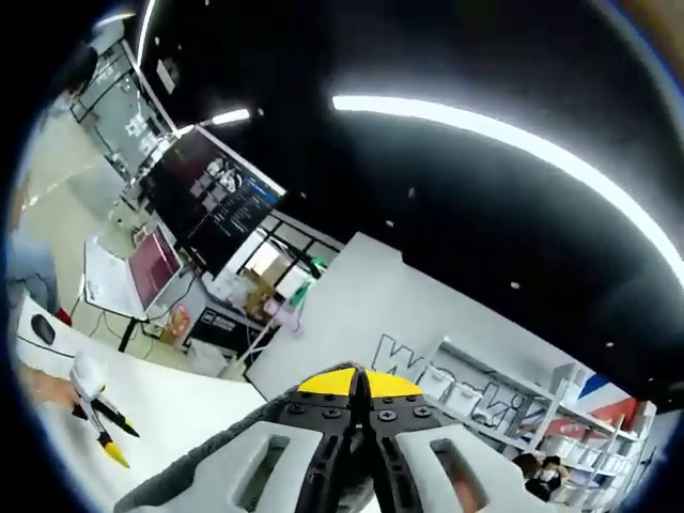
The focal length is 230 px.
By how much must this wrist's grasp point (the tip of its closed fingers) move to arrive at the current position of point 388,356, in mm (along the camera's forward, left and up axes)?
(2430, -387, -999)

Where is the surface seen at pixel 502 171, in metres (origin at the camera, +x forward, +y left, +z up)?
(1.447, -1.205, 0.790)

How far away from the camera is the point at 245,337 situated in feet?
8.316

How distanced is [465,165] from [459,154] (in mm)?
109

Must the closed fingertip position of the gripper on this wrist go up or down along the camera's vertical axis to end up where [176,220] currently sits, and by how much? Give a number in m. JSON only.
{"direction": "up", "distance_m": 0.217}

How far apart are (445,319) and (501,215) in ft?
4.765

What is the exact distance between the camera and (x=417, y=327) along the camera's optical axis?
2.651m

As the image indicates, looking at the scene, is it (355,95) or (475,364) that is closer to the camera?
(355,95)

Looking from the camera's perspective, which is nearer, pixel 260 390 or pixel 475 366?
pixel 475 366

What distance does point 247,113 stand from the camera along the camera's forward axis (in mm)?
2192

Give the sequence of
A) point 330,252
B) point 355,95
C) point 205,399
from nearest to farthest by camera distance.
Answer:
1. point 205,399
2. point 355,95
3. point 330,252

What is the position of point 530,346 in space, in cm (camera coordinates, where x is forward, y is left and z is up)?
(216.5, -227.3, -101.9)

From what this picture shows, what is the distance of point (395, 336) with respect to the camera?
2652 millimetres

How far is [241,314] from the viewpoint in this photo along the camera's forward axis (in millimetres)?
2322

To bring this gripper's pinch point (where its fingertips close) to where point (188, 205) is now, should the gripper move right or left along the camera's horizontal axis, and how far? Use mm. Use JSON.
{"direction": "left", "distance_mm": 574}

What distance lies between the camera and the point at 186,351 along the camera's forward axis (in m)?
1.846

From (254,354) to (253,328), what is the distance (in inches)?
18.44

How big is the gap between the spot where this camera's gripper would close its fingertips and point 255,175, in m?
0.717

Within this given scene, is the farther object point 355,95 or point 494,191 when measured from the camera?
point 494,191

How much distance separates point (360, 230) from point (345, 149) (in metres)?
1.337

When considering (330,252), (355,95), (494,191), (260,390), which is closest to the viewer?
(355,95)

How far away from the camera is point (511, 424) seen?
1.740 meters

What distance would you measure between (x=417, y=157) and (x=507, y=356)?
99.26 inches

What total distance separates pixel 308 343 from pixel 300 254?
6.664 ft

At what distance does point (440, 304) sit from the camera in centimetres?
272.9

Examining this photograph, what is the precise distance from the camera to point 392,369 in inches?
97.35

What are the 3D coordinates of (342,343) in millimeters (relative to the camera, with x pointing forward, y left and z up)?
(2694, 155, -929)
